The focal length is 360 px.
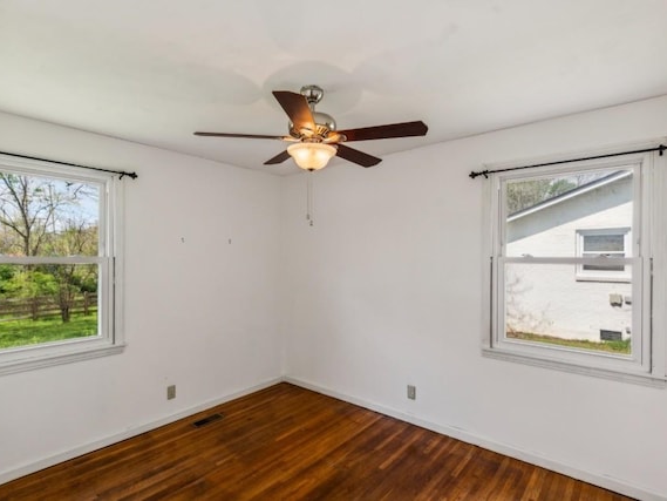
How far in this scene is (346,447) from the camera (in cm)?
290

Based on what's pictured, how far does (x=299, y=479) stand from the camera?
2496 mm

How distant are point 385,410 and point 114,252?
9.29 feet

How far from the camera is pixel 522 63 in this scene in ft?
6.18

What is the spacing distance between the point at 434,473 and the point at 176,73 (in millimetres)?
3061

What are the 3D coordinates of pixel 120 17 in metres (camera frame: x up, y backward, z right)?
(0.97, -1.48, -0.89)

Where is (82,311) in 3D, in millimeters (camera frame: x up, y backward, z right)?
(-496, -2894, -2047)

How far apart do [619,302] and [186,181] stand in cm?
366

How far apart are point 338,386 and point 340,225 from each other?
1.74 m

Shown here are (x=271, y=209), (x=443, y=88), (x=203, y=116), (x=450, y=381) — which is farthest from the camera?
(x=271, y=209)

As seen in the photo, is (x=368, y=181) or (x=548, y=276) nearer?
(x=548, y=276)

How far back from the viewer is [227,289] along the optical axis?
3.83 m

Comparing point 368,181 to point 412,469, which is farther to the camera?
point 368,181

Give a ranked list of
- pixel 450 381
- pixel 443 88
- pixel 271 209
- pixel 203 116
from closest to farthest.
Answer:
pixel 443 88, pixel 203 116, pixel 450 381, pixel 271 209

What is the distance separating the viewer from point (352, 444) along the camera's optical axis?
2.95 meters

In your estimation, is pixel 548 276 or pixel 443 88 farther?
pixel 548 276

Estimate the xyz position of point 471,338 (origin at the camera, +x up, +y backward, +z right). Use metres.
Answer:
(-0.73, -3.00, 1.14)

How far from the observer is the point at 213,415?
11.3ft

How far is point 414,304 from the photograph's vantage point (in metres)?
3.33

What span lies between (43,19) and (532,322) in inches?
135

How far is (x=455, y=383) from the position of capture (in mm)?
3091

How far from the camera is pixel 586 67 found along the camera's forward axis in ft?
6.32

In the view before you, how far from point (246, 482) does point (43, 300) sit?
203 cm
